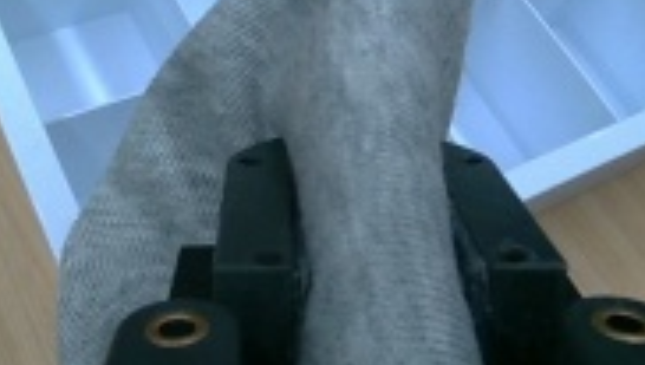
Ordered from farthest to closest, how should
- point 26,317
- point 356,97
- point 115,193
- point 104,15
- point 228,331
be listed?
point 104,15, point 26,317, point 115,193, point 356,97, point 228,331

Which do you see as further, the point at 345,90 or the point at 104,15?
the point at 104,15

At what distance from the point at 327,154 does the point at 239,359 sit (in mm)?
29

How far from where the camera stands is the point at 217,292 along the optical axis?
0.08 meters

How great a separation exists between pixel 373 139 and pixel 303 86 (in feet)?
0.04

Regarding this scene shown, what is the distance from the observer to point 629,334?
0.07m

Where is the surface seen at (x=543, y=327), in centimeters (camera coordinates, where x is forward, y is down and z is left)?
(7.9, 1.4, -2.2)

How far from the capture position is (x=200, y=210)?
12.1 cm

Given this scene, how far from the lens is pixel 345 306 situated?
0.08 meters

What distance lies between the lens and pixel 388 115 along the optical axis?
3.51 inches

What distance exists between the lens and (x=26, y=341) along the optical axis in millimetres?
242

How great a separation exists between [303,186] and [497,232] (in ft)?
0.07

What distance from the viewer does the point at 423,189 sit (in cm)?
8.5

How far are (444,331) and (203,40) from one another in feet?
0.21

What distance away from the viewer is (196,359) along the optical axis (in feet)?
0.22

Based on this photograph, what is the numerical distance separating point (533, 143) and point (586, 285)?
2.24 inches

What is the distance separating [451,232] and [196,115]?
0.05 m

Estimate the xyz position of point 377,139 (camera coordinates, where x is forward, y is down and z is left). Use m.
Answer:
(0.087, -0.005, -0.006)

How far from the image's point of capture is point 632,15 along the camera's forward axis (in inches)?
12.33

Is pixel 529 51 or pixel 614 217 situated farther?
pixel 614 217

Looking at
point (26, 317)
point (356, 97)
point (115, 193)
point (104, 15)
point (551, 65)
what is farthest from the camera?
point (104, 15)

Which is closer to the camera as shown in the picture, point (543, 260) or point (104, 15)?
point (543, 260)

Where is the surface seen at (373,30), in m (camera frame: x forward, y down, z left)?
(0.095, -0.019, -0.006)
